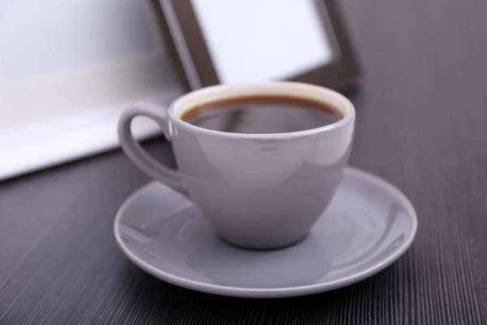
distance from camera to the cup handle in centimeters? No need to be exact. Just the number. 46
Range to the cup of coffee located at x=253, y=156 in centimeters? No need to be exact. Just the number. 41
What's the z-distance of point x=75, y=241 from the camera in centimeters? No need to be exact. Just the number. 45
